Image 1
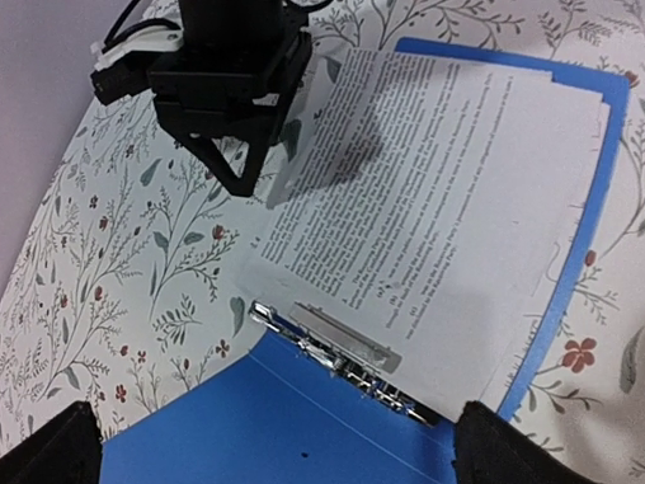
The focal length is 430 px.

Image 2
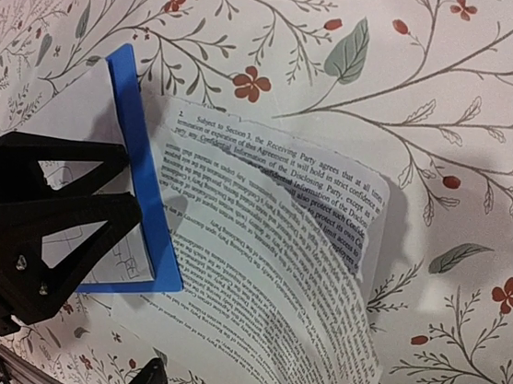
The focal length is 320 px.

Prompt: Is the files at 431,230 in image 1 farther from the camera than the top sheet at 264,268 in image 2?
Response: Yes

